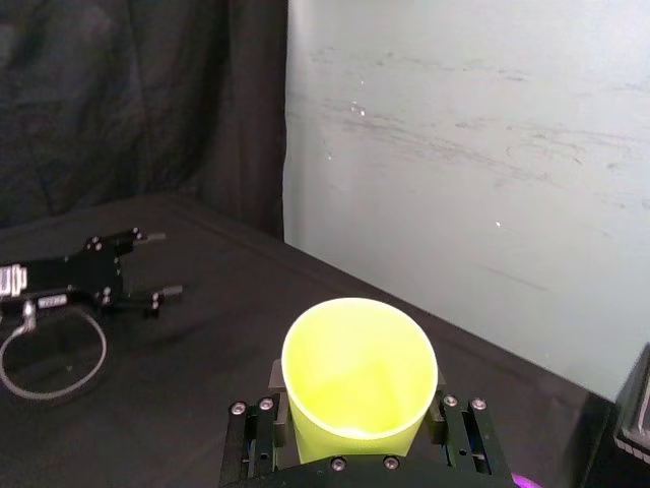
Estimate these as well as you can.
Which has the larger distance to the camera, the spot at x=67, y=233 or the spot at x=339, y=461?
The spot at x=67, y=233
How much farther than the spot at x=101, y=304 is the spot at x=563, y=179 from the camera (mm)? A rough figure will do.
239 millimetres
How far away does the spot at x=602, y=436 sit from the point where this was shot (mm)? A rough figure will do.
330 millimetres
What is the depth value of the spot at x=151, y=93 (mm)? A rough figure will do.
750 millimetres
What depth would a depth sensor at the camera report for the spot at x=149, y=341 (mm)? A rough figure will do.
460 millimetres
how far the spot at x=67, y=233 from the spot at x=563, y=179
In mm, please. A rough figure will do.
810 millimetres
